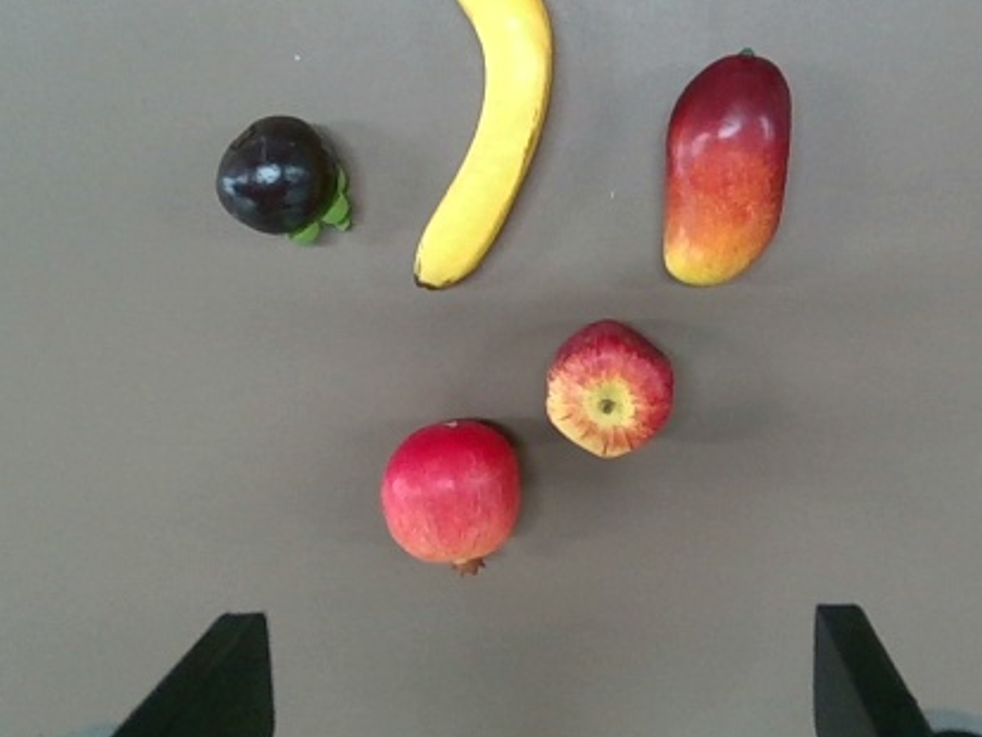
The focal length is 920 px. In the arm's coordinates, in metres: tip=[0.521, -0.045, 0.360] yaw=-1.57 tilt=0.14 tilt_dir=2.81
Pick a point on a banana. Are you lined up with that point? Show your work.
Banana: pixel (500, 3)
Spot straight below the gripper: (616, 250)
Gap right in the picture: about -0.055 m
Gap up in the picture: about 0.133 m
Picture right, in the arm's axes = (cos(yaw), sin(yaw)) = (cos(-1.57), sin(-1.57)) = (0.001, -1.000)
Picture up, in the arm's axes = (-sin(yaw), cos(yaw)) = (1.000, 0.001)
Move = gap right * picture right + gap up * picture up = -0.055 * (0.001, -1.000) + 0.133 * (1.000, 0.001) = (0.133, 0.055) m
Target = tip + move = (0.521, -0.045) + (0.133, 0.055) = (0.654, 0.010) m
Distance to move = sqrt(0.133^2 + 0.055^2) = 0.144 m
Lined up (within 0.02 m)? 0.144 >= 0.02, so no
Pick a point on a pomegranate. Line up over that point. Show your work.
Pomegranate: pixel (452, 474)
Spot straight below the gripper: (616, 250)
Gap right in the picture: about -0.086 m
Gap up in the picture: about -0.107 m
Picture right, in the arm's axes = (cos(yaw), sin(yaw)) = (cos(-1.57), sin(-1.57)) = (0.001, -1.000)
Picture up, in the arm's axes = (-sin(yaw), cos(yaw)) = (1.000, 0.001)
Move = gap right * picture right + gap up * picture up = -0.086 * (0.001, -1.000) + (-0.107) * (1.000, 0.001) = (-0.107, 0.086) m
Target = tip + move = (0.521, -0.045) + (-0.107, 0.086) = (0.414, 0.041) m
Distance to move = sqrt((-0.107)^2 + 0.086^2) = 0.137 m
Lined up before moving (within 0.02 m)? 0.137 >= 0.02, so no
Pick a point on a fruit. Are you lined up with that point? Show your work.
Fruit: pixel (607, 376)
Spot straight below the gripper: (616, 250)
Gap right in the picture: about -0.004 m
Gap up in the picture: about -0.057 m
Picture right, in the arm's axes = (cos(yaw), sin(yaw)) = (cos(-1.57), sin(-1.57)) = (0.001, -1.000)
Picture up, in the arm's axes = (-sin(yaw), cos(yaw)) = (1.000, 0.001)
Move = gap right * picture right + gap up * picture up = -0.004 * (0.001, -1.000) + (-0.057) * (1.000, 0.001) = (-0.057, 0.004) m
Target = tip + move = (0.521, -0.045) + (-0.057, 0.004) = (0.464, -0.041) m
Distance to move = sqrt((-0.057)^2 + 0.004^2) = 0.057 m
Lined up (within 0.02 m)? 0.057 >= 0.02, so no
